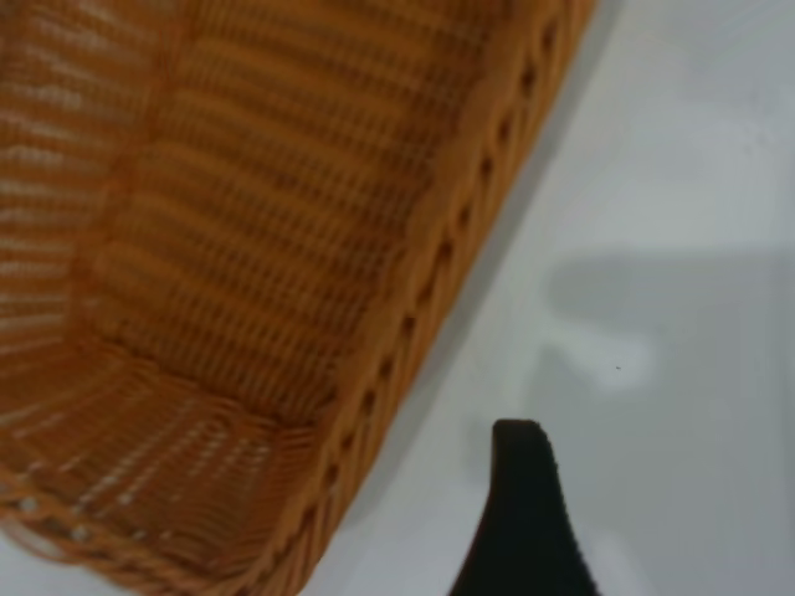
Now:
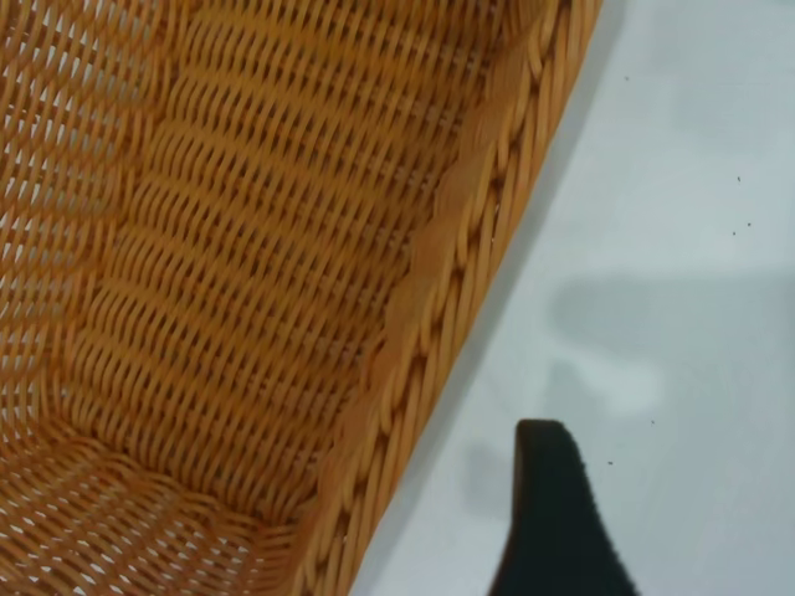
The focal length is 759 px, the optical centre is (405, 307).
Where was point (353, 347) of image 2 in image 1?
[374, 257]
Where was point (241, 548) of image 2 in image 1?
[262, 447]
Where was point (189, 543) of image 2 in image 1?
[212, 441]
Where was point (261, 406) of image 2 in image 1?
[284, 315]
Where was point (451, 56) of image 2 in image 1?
out of view
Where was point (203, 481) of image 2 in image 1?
[225, 385]
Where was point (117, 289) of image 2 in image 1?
[147, 203]
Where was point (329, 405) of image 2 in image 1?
[350, 313]
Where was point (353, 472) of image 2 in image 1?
[379, 356]
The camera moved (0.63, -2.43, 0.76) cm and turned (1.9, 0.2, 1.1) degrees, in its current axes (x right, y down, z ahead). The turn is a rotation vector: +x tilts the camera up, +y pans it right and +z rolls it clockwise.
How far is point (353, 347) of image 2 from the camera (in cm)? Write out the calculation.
Match in image 1: (374, 257)
Lens distortion: small
Without the rotation = (374, 257) rotated by (-1.9, -0.2, -1.1) degrees = (371, 283)
Disparity in y = 283 - 347 = -64 px
Pixels from centre = 283 - 307 = -24 px
Depth = (focal length * move down - pixels from centre * move ahead) / disparity = (759 * (-2.43) - (-24) * 0.76) / (-64) = (-1844.37 - (-18.24)) / (-64) = -1826.13 / (-64) = 28.5 cm
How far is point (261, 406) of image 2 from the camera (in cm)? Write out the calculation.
Match in image 1: (284, 315)
Lens distortion: small
Without the rotation = (284, 315) rotated by (-1.9, -0.2, -1.1) degrees = (282, 343)
Disparity in y = 343 - 406 = -63 px
Pixels from centre = 343 - 307 = 36 px
Depth = (focal length * move down - pixels from centre * move ahead) / disparity = (759 * (-2.43) - 36 * 0.76) / (-63) = (-1844.37 - 27.36) / (-63) = -1871.73 / (-63) = 29.7 cm
